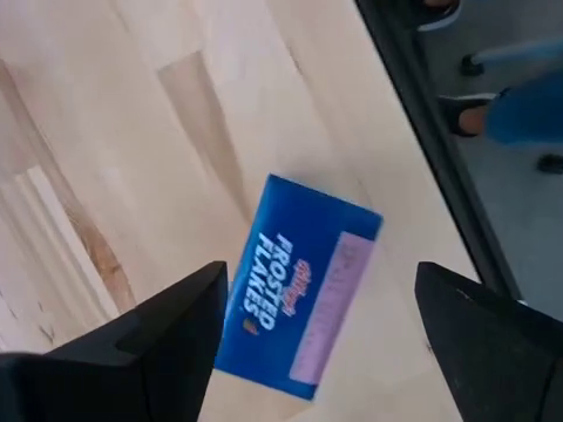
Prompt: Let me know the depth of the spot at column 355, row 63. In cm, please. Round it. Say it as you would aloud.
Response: Twenty-five centimetres

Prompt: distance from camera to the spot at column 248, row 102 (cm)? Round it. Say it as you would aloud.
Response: Twenty-five centimetres

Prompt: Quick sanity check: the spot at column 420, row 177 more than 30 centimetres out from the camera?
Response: No

